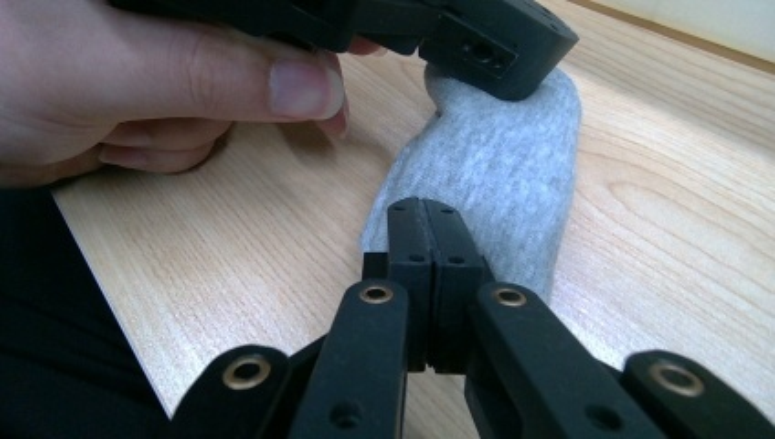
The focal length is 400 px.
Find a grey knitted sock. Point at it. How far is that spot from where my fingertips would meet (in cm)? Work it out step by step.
Where the fingertips would meet: pixel (418, 242), depth ≈ 11.2 cm
Grey knitted sock: pixel (488, 160), depth ≈ 10.5 cm
Ahead = object depth - fingertip depth = 10.5 - 11.2 = -0.7 cm
Right of the fingertips ≈ 1.8 cm
Down from the fingertips ≈ -2.2 cm
Total distance = √(ahead² + right² + down²) = √((-0.7)² + 1.8² + (-2.2)²) = 2.9 cm
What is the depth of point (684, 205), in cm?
11.9
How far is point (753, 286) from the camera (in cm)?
10.4
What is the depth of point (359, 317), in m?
0.063
